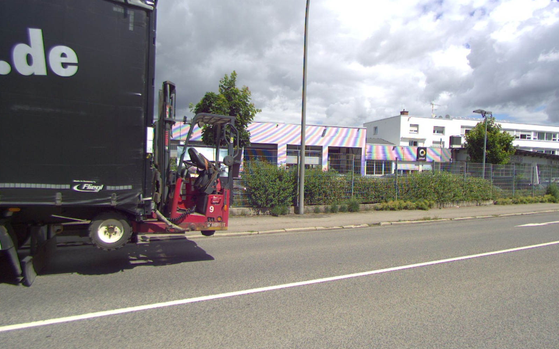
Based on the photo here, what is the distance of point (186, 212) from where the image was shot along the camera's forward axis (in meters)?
5.57

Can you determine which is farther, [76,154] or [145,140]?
[145,140]

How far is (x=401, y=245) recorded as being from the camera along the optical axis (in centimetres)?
739

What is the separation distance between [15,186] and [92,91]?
1500 millimetres

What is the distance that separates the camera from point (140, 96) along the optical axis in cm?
494

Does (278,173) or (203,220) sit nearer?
(203,220)

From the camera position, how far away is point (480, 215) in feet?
44.9

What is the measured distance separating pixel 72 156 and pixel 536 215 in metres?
16.3

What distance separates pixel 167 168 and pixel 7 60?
7.66 feet

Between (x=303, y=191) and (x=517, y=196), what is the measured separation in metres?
15.0

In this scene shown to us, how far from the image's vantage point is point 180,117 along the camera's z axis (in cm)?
572

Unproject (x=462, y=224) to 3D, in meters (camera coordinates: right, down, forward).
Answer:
(5.78, 1.53, 10.77)

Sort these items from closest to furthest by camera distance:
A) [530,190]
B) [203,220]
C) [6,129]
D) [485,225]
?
[6,129], [203,220], [485,225], [530,190]

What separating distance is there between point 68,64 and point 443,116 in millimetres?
61774

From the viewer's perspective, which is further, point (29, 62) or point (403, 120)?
point (403, 120)

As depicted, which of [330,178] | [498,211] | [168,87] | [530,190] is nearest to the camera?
[168,87]

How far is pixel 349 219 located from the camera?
36.1 feet

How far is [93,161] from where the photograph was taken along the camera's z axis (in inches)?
184

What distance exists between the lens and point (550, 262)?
6065 millimetres

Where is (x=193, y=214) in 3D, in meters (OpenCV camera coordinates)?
(-1.40, 0.64, 5.63)

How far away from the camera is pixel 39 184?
4406 millimetres

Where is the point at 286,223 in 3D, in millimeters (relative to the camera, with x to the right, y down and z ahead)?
(207, 1347, 9777)

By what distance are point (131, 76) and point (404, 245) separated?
6.26m
